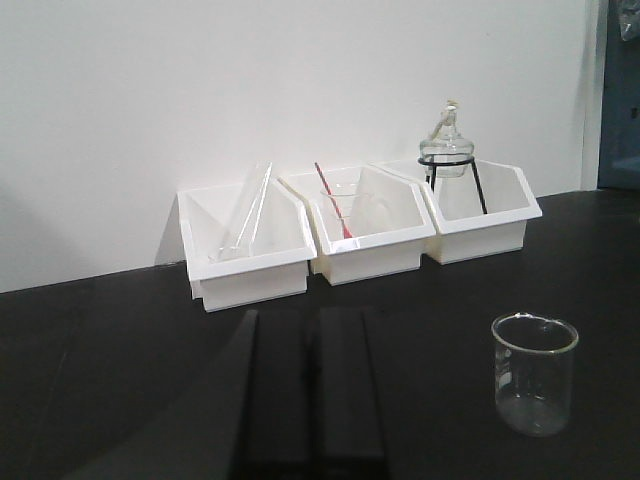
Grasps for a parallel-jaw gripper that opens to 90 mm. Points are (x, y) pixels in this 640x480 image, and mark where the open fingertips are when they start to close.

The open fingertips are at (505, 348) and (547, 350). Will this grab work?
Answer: No

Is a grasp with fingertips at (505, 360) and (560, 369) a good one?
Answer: No

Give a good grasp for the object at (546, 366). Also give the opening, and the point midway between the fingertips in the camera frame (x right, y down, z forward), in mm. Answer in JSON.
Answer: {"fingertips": [[476, 356], [593, 374]], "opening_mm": 78, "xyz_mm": [164, 109, 367]}

